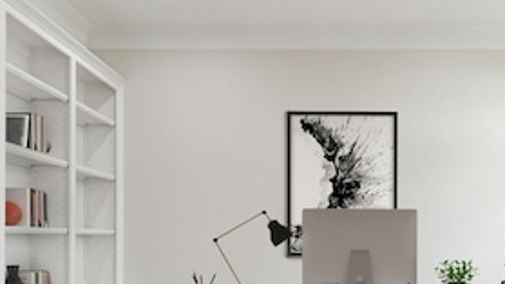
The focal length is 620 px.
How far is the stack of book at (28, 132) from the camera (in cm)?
355.4
